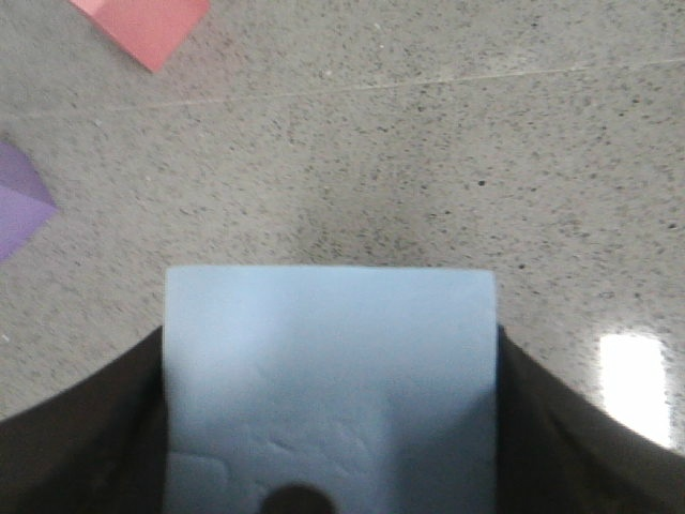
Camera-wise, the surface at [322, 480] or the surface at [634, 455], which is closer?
The surface at [634, 455] is in front.

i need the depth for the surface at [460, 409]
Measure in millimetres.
Its depth is about 91 mm.

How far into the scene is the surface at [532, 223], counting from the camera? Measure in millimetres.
It's 257 mm away.

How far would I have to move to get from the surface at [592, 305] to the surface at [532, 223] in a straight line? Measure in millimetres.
The distance is about 46 mm.

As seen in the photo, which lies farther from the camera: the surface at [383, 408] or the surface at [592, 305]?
Looks like the surface at [592, 305].

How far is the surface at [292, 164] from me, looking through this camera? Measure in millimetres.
That's 309 mm.

